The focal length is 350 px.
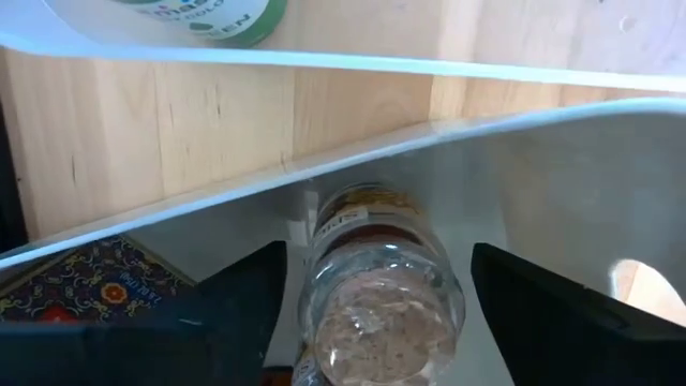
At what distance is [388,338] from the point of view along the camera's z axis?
0.238 feet

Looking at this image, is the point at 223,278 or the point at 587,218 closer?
the point at 223,278

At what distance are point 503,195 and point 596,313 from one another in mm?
65

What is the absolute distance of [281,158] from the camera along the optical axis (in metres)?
0.12

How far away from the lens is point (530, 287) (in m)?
0.08

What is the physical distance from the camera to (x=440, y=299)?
0.07 meters

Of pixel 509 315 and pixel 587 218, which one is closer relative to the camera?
pixel 509 315

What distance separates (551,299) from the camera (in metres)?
0.07

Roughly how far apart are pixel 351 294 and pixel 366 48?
0.08 m

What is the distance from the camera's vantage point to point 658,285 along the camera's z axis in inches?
5.33

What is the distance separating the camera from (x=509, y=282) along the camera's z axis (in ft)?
0.28

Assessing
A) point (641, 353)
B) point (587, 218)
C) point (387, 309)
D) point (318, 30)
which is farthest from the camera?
point (587, 218)

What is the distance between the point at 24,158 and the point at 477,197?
155 millimetres

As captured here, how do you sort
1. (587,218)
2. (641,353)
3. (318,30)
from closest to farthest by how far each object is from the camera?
(641,353) < (318,30) < (587,218)

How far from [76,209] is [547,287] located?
0.479 feet

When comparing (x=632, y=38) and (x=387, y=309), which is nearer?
(x=387, y=309)

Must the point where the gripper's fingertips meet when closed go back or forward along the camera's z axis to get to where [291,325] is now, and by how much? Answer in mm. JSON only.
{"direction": "forward", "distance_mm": 22}

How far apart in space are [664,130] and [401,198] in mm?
96

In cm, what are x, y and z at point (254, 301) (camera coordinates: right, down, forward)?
(-2.1, 2.4, 8.0)

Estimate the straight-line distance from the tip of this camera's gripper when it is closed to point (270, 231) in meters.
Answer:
0.04

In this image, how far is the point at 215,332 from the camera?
6.2 centimetres

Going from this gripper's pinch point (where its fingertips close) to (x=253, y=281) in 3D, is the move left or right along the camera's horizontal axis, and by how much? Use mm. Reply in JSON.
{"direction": "left", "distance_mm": 31}

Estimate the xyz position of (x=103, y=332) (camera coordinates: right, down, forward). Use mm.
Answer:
(-27, 15, 38)

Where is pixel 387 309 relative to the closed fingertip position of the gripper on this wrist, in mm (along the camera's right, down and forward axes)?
(-2, 4, -38)

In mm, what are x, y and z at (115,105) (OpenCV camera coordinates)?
(-75, -29, 111)

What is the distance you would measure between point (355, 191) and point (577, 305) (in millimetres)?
67

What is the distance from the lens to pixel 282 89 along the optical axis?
0.11m
